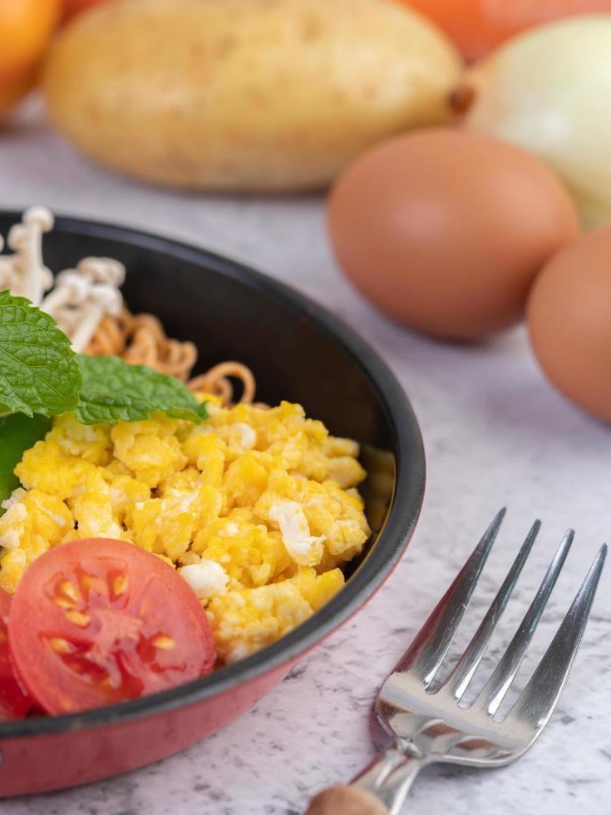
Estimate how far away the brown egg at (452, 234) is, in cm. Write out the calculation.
Edge pixels: (327, 228), (579, 228)
Real size: about 5.6 cm
Apparent size = 579 - 327 = 252 px
Focal length: about 2130 px
Distance = focal length * real size / apparent size = 2130 * 5.6 / 252 = 47.3 cm
